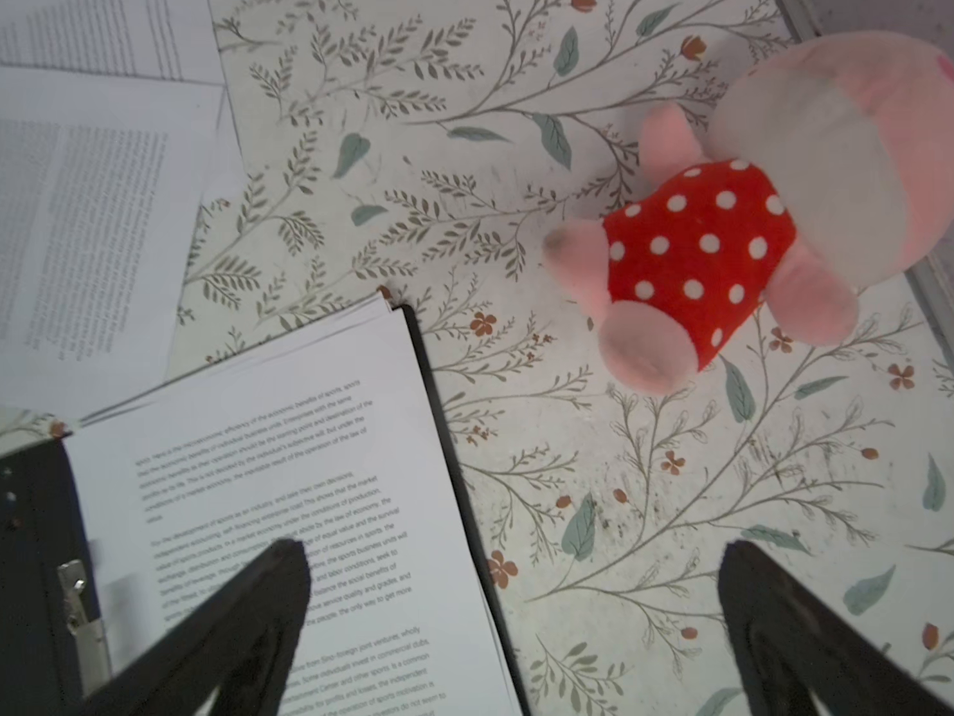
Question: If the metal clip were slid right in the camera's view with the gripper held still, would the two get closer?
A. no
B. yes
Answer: B.

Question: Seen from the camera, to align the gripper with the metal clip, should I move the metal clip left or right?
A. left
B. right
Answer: B.

